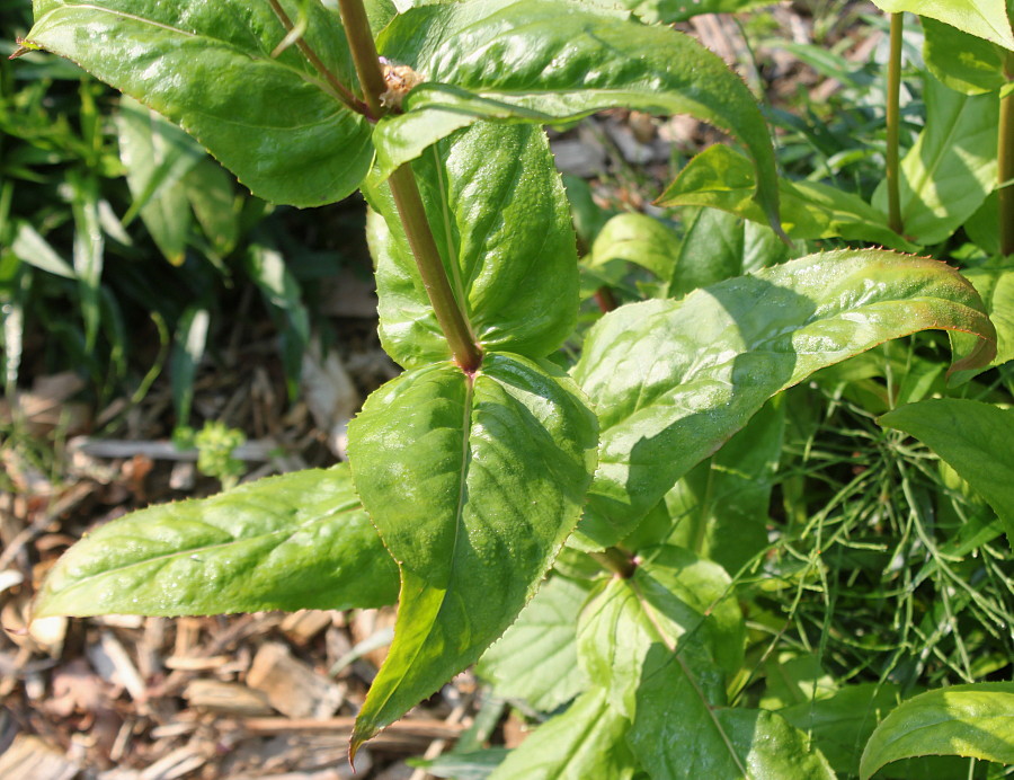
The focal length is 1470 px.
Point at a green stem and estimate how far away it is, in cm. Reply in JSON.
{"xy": [894, 124], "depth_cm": 45.8}
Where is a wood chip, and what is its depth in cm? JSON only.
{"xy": [293, 684], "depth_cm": 63.2}
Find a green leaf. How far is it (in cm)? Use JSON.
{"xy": [743, 361], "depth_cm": 40.2}
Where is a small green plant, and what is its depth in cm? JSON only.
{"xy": [214, 450], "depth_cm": 66.6}
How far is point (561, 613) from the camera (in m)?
0.520
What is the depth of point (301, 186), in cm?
35.3
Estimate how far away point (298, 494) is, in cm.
43.5
